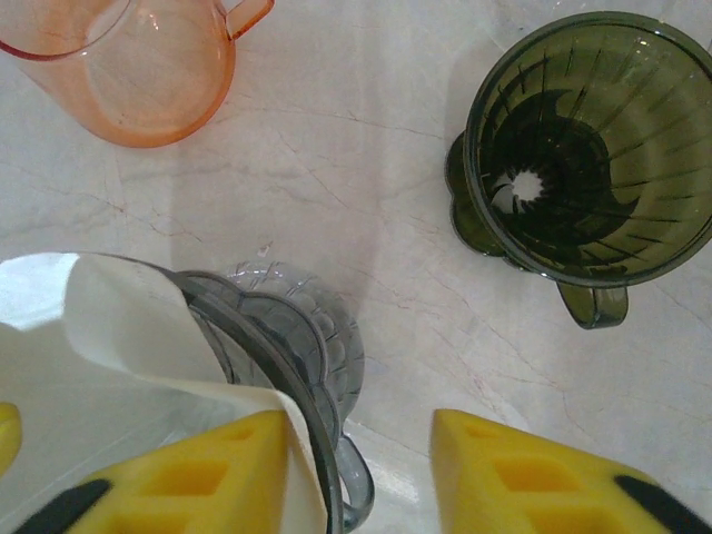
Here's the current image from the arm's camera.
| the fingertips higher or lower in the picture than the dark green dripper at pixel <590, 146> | lower |
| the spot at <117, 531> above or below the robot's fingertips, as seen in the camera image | below |
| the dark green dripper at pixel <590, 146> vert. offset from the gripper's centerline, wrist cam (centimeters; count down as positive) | -3.2 |
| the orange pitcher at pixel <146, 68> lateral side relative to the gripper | left |
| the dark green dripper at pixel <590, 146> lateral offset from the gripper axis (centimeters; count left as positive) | -11.7 |
